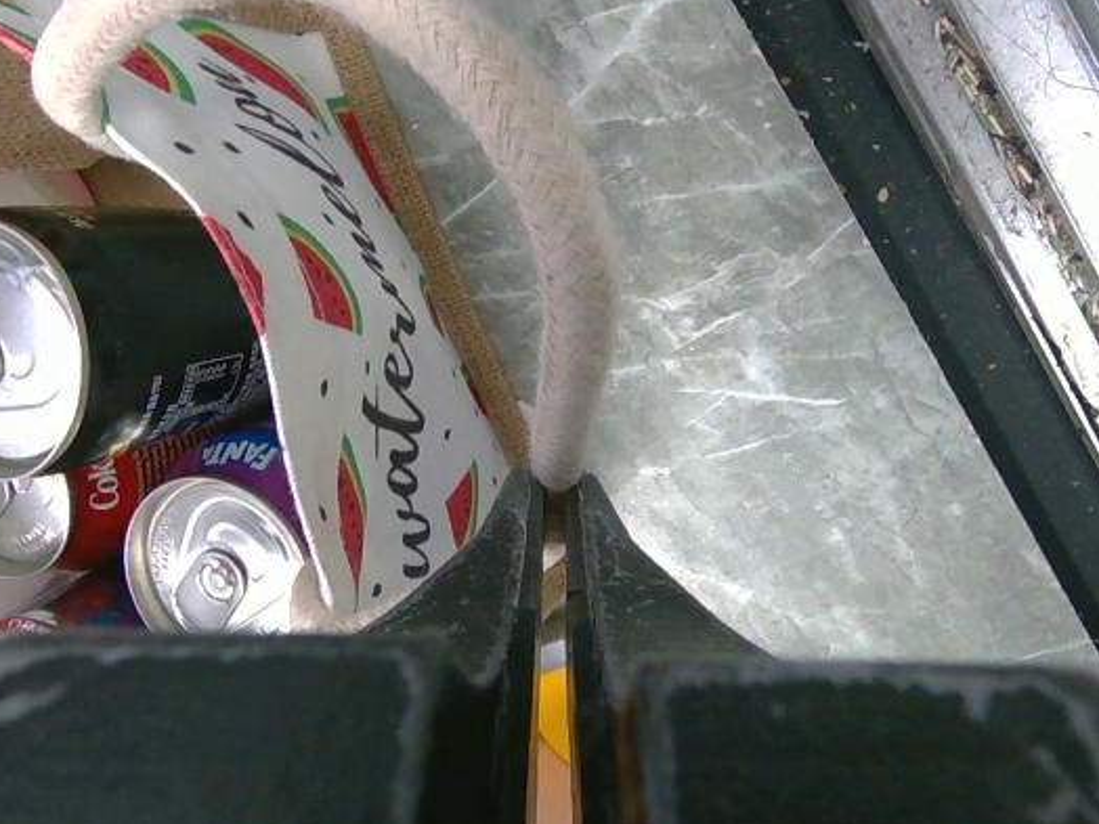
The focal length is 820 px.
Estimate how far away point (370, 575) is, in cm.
16.3
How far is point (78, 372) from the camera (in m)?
0.155
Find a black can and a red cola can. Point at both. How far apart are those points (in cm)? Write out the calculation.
Black can: at (74, 336), depth ≈ 15.3 cm
Red cola can: at (17, 529), depth ≈ 21.3 cm
Offset in the image plane ≈ 6.9 cm
Depth offset = 21.3 - 15.3 = 6.0 cm
Distance = √(offset in the image plane² + depth offset²) = √(6.9² + 6.0²) = 9.1 cm
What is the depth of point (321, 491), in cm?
15.7
